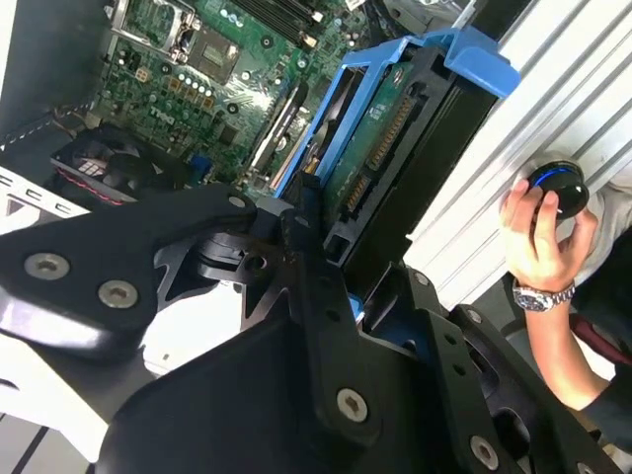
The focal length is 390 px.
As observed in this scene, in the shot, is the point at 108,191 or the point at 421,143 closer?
the point at 421,143

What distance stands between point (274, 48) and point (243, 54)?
30 mm

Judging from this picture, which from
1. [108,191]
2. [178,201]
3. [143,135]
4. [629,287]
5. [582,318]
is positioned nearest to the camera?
[178,201]

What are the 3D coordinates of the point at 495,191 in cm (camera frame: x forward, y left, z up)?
(47.2, -21.9, 5.3)

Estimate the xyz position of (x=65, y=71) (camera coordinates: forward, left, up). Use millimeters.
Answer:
(331, 212, 140)

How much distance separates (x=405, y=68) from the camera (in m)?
0.119

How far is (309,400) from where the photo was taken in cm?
6.3

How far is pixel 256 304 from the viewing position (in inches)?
4.14

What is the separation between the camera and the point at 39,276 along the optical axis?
64 millimetres

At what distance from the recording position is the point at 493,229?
1.644 ft

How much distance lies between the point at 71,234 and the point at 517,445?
0.106 metres

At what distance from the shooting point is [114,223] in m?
0.082

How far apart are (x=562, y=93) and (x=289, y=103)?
294 millimetres

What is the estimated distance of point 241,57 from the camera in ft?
1.245

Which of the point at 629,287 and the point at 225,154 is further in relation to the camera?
the point at 629,287

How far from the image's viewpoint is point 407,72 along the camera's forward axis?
4.53 inches

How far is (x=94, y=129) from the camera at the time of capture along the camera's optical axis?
0.349m

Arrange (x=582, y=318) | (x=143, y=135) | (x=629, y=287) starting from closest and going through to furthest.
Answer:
1. (x=143, y=135)
2. (x=629, y=287)
3. (x=582, y=318)

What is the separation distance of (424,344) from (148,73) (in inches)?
15.68

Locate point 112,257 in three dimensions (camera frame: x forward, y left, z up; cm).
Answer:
(7.4, 3.8, -0.4)

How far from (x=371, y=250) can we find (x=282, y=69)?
0.316 m

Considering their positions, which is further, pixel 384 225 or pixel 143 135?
pixel 143 135

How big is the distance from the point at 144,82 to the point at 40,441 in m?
1.262
